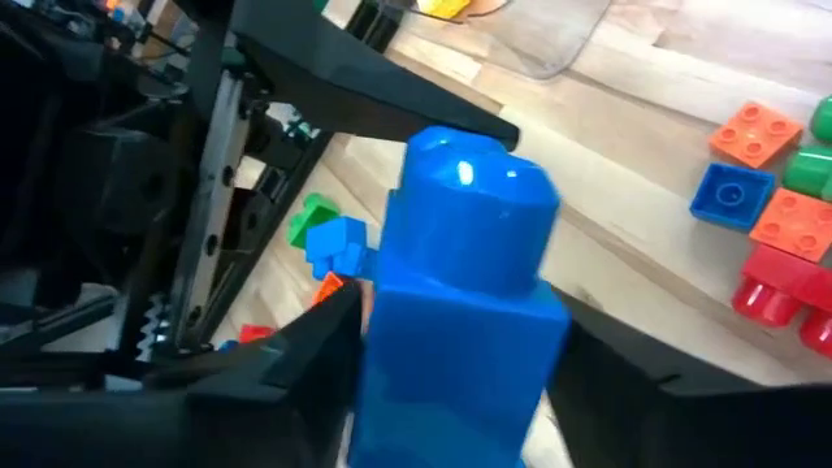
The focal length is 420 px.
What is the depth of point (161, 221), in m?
0.10
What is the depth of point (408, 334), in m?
0.07
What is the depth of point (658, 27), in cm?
31.6
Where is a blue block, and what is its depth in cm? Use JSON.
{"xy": [735, 190], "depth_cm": 24.7}
